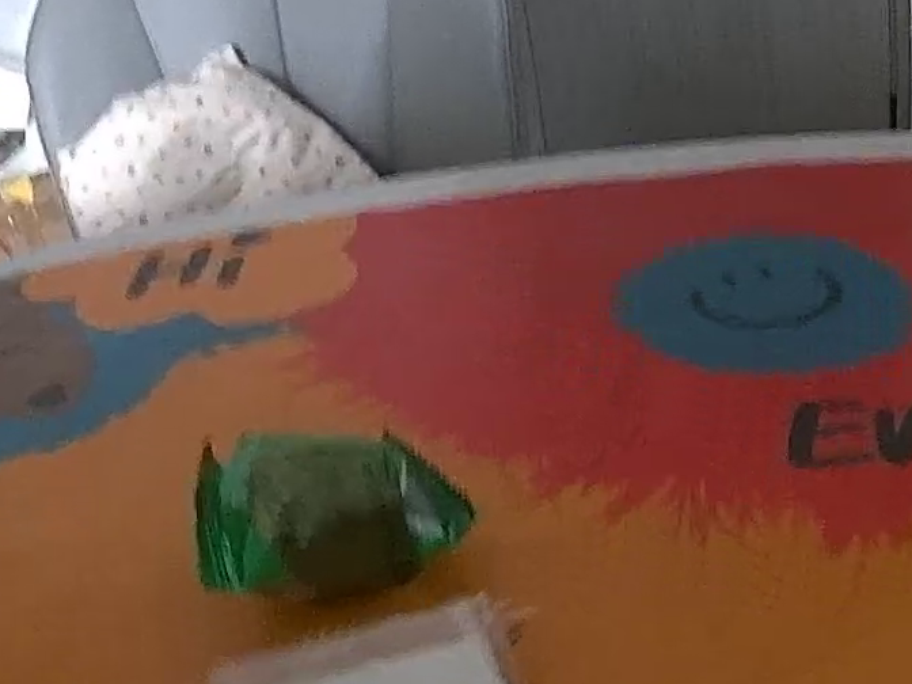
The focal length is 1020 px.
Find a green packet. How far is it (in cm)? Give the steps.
Location: (304, 512)
Edge pixels: (195, 513), (472, 517)
Size in the image = sqrt((472 - 195)**2 + (517 - 513)**2) = 277 px
Real size ~ 5.8 cm
Distance from the camera = focal length * real size / size in the image = 1020 * 5.8 / 277 = 21.4 cm
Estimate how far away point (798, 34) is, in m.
1.610
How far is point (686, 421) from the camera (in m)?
0.252
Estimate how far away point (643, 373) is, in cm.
27.5
